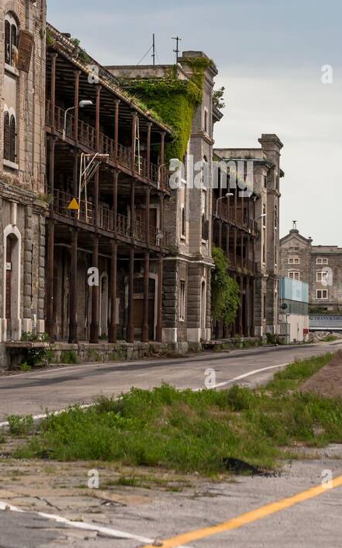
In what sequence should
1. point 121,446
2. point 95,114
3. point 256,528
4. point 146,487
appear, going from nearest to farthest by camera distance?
1. point 256,528
2. point 146,487
3. point 121,446
4. point 95,114

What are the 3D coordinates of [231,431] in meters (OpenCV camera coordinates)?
(0.73, 1.90, 14.72)

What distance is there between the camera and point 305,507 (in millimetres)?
9701

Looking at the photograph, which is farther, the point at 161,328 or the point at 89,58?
the point at 161,328

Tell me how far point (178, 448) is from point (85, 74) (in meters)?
35.5

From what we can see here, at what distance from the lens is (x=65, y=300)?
50.6 meters

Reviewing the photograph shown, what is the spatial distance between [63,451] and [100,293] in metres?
42.3

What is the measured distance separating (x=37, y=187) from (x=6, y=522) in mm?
32391

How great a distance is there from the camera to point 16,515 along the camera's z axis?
884 cm

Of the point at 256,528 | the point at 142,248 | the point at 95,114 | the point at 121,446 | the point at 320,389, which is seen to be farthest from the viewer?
the point at 142,248

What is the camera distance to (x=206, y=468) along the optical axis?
466 inches

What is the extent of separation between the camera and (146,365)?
133 feet

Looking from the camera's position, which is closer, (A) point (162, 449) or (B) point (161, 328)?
(A) point (162, 449)

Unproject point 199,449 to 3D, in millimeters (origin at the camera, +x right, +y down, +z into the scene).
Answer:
(290, 1801, 12542)

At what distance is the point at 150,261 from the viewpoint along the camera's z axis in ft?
206

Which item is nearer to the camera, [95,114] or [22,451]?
[22,451]

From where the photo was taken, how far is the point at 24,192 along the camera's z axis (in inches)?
1514

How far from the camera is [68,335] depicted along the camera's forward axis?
5065 centimetres

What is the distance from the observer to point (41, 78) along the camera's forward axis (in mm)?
40883

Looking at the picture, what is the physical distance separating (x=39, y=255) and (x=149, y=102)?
24.2 metres

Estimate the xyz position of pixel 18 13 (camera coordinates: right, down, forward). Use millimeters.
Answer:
(-4859, -8284, 38342)

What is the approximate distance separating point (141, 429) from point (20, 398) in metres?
8.83

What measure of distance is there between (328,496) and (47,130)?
3246 centimetres
